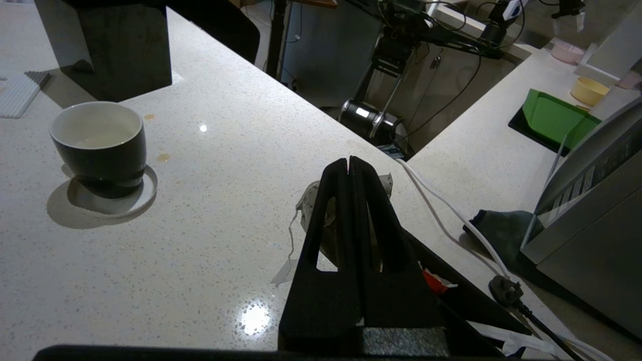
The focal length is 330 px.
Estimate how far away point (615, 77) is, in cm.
118.3
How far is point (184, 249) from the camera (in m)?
0.390
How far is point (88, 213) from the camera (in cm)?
39.2
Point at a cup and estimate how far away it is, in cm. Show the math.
Location: (97, 132)
Endpoints: (92, 101), (106, 198)
Span in pixels = sqrt((106 - 92)^2 + (198 - 101)^2) = 98 px
Physical span ≈ 11.9 cm
Distance from the camera = focal length * physical span / span in pixels = 330 * 11.9 / 98 = 40.1 cm
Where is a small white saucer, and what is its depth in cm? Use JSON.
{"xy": [112, 208], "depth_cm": 40.6}
